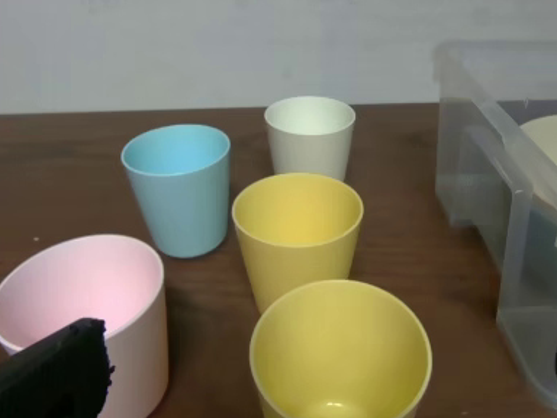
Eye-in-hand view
> Is the pink cup at column 93, row 276 less than 20 in from where the fingers end? Return a boolean.
True
> How far in front of the end effector tip, along its axis, is the yellow cup at column 296, row 211 in inches? Leave out the unit.
8.0
> How far forward along the gripper's pointing direction does the light blue cup at column 177, row 157 sit relative to the gripper's fingertips in inches? Leave out the unit.
10.3
> From the jaws, how far left or right is the light blue cup at column 177, row 157 in inches? Leave out the unit. Use signs: + is left.
4.4
> Left or right: which way must the jaws travel to line up with the yellow cup at column 296, row 211?
left
